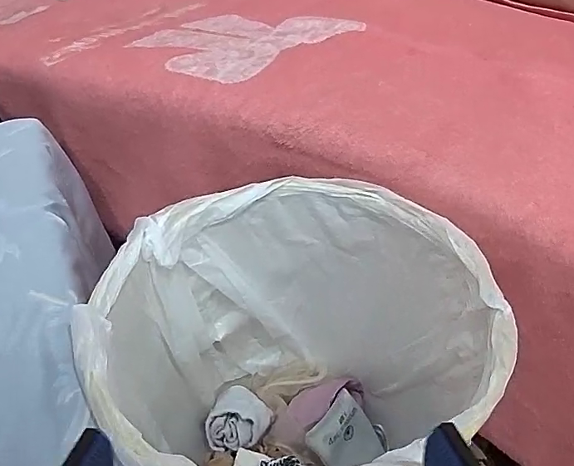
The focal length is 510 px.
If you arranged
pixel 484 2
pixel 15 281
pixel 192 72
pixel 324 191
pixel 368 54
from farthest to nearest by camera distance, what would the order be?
pixel 484 2
pixel 368 54
pixel 192 72
pixel 324 191
pixel 15 281

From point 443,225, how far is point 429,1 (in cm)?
59.4

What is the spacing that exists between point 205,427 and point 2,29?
801 mm

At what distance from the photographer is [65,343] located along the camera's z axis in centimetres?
27.7

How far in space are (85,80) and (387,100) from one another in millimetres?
338

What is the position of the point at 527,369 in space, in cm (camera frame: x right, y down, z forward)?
(18.6, 9.9, 35.5)

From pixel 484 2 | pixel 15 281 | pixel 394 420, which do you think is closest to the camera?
pixel 15 281

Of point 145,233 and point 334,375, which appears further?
point 334,375

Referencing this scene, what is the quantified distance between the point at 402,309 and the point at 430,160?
11.4 cm

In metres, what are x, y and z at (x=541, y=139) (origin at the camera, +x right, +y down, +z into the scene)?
(0.217, -0.086, 0.400)

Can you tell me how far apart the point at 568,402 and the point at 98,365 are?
0.333m

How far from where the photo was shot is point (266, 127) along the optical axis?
43.1 cm

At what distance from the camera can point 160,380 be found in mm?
357

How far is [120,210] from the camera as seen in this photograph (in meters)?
0.608

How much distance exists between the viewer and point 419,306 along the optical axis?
1.199 feet

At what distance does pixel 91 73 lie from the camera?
0.546m

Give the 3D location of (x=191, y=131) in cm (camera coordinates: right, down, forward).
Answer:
(-8.9, -9.7, 47.7)

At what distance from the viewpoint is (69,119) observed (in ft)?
1.943

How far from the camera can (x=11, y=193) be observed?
0.419 meters

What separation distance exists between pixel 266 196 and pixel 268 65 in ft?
0.688

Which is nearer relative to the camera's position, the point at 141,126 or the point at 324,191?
the point at 324,191

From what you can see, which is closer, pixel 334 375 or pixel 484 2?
pixel 334 375

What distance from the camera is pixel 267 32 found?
0.618 meters
